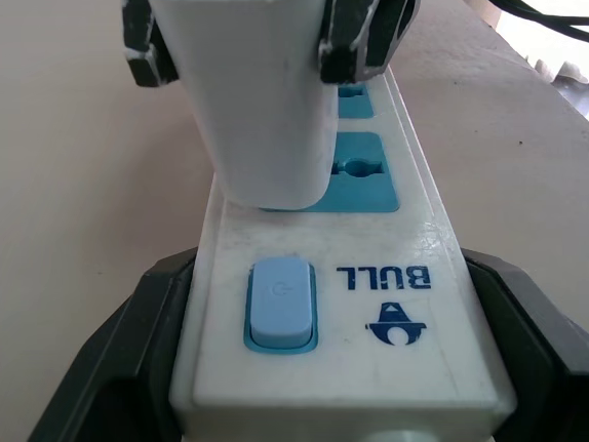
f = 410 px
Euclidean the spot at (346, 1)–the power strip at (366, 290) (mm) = 48
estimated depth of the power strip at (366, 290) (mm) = 76
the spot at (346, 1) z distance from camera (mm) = 56
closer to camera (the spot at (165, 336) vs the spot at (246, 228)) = spot at (165, 336)
